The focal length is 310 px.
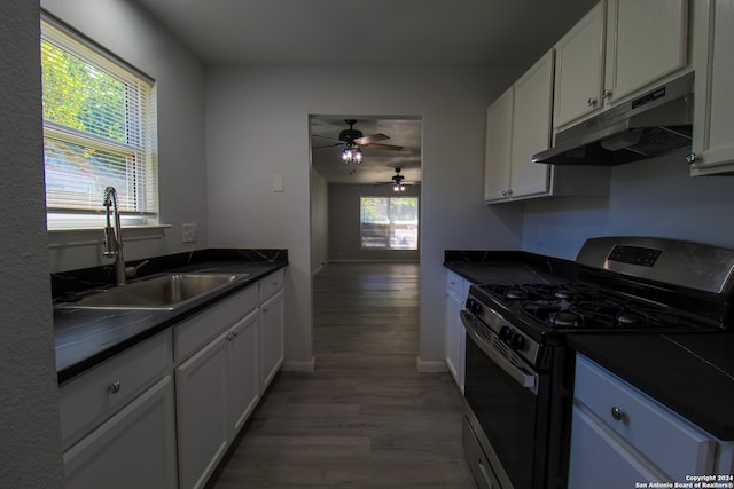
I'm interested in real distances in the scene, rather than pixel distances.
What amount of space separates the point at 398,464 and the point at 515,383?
35.0 inches

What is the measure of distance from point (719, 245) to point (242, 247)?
275cm

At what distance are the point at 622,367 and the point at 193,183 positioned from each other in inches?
103

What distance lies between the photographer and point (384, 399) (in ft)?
7.13

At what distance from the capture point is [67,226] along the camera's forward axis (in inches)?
55.4

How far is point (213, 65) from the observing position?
246 centimetres

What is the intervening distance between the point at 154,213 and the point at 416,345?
2466 millimetres

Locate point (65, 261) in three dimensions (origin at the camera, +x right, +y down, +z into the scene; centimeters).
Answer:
(-134, 8, 137)

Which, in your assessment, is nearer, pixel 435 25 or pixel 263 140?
pixel 435 25

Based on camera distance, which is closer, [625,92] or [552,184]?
[625,92]

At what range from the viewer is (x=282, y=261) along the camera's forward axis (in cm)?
251

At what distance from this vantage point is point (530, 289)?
4.99 feet

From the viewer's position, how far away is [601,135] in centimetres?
115

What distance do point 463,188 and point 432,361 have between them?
1.46 m

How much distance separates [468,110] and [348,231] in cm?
738

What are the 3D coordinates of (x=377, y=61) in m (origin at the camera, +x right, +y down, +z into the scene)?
(0.08, -1.41, 2.37)

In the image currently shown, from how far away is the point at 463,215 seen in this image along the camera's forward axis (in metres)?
2.53

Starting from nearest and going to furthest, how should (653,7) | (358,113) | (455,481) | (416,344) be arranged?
1. (653,7)
2. (455,481)
3. (358,113)
4. (416,344)

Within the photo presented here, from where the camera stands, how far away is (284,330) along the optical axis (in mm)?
2580

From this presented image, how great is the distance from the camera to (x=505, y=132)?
213 cm

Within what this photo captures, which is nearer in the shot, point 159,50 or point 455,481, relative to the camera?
point 455,481

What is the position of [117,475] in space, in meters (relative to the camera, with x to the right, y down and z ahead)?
(-0.72, 0.67, 0.88)

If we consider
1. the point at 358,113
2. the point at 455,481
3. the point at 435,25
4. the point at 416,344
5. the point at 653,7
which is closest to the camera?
the point at 653,7
